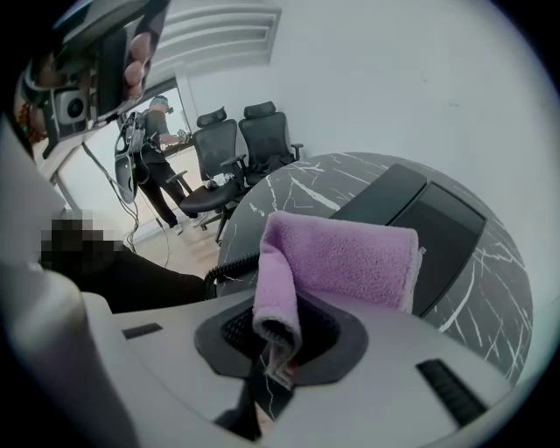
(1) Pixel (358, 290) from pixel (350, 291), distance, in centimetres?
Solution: Roughly 0.6 centimetres
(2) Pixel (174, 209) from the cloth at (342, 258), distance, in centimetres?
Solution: Roughly 221.7 centimetres
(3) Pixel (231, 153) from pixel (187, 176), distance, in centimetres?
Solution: Roughly 92.3 centimetres
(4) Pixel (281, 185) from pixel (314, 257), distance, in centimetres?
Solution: Roughly 26.8 centimetres
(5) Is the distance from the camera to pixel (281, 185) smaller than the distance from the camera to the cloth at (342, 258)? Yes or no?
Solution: No
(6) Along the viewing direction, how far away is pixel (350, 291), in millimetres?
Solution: Roughly 93 millimetres
